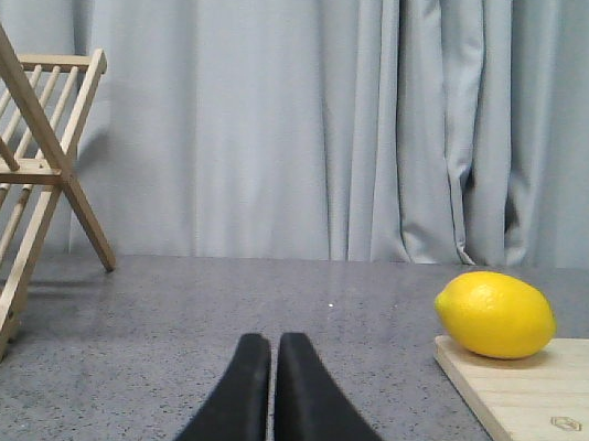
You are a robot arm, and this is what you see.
1. What's the actual width across the yellow lemon at (493,313) (centimetres)? Roughly is fine. Format: JSON
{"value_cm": 6}
2. Say the depth of the yellow lemon at (493,313). In centimetres, please. Roughly is fine. Format: JSON
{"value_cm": 39}
